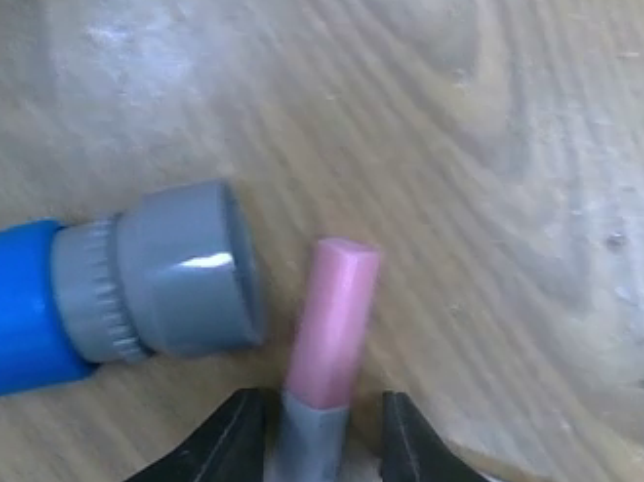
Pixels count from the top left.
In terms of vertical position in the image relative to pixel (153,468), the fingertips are further up.
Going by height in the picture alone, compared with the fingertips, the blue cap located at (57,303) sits higher.
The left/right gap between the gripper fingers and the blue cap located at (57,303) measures 4.1 cm left.
